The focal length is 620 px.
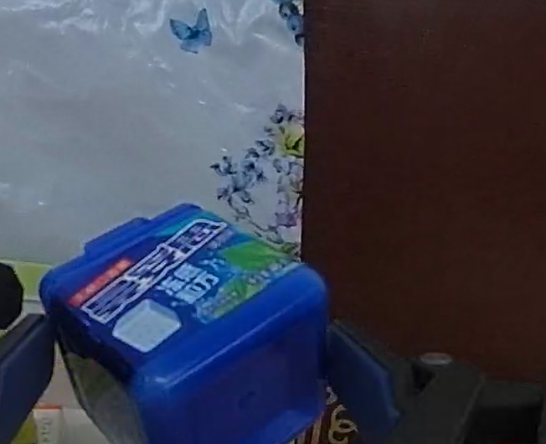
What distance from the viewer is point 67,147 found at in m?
0.283

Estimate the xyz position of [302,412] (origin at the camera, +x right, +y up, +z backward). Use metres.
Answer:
(0.007, -0.043, -0.136)

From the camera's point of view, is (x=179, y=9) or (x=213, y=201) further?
(x=213, y=201)

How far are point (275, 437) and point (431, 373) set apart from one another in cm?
4.8

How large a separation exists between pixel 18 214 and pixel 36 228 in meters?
0.012

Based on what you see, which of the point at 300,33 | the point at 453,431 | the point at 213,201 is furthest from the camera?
the point at 213,201

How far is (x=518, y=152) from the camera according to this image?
0.273 meters

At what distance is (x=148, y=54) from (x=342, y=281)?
0.138 meters

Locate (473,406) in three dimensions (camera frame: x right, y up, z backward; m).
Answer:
(0.030, -0.028, -0.087)

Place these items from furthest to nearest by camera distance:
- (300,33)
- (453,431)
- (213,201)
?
(213,201) > (300,33) > (453,431)

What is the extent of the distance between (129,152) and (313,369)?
0.178 m

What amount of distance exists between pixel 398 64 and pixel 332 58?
0.029 meters

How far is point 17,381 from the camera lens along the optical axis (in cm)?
10.7

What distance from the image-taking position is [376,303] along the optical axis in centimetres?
29.7

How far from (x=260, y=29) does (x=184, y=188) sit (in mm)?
80

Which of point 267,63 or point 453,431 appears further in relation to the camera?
point 267,63

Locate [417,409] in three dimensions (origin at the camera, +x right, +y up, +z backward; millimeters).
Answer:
(21, -27, -85)

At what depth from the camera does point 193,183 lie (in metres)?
0.284

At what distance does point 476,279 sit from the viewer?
0.290 m

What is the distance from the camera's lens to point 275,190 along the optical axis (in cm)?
28.4

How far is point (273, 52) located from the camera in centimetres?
26.7

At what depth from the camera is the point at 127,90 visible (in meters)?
0.274
